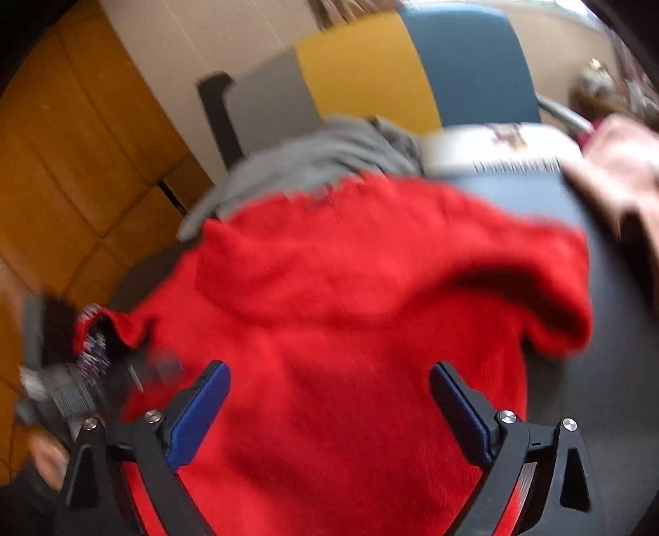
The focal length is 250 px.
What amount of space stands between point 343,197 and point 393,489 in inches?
12.15

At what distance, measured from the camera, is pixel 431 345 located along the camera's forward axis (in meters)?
0.152

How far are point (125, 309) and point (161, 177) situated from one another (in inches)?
36.08

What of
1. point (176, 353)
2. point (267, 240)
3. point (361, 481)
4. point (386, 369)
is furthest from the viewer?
point (267, 240)

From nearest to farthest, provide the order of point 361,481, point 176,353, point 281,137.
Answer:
1. point 361,481
2. point 176,353
3. point 281,137

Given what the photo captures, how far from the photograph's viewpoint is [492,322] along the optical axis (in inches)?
5.56

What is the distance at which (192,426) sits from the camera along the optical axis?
0.072 meters

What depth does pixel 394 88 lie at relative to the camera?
0.578 m

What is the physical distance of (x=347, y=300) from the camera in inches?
7.53

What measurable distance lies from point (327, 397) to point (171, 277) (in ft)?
1.224

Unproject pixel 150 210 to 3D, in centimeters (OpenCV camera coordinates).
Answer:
(-87.5, -37.9, 97.5)

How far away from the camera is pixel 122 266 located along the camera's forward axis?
84.7 cm

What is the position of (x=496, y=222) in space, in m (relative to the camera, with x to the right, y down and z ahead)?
(0.154, -0.060, 0.192)

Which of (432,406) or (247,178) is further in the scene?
(247,178)

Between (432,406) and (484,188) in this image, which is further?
(484,188)

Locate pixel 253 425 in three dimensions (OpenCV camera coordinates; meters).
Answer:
(-0.054, 0.097, 0.156)

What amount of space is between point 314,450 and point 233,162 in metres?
1.167

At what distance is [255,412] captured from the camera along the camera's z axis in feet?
0.536

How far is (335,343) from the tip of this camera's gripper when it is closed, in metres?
0.049

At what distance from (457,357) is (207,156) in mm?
1576

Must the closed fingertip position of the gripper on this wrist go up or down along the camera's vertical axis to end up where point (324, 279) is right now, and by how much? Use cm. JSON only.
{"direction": "up", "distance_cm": 4.4}

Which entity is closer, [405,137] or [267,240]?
[267,240]

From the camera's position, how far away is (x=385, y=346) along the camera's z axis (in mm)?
164

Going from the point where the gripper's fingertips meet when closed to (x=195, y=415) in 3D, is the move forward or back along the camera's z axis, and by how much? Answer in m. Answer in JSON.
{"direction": "back", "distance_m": 0.053}

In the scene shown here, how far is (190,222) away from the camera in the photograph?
707mm

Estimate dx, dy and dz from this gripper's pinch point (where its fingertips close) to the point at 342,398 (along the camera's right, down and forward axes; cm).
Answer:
(0.7, 3.3, 2.1)

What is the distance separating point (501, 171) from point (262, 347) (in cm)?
35.8
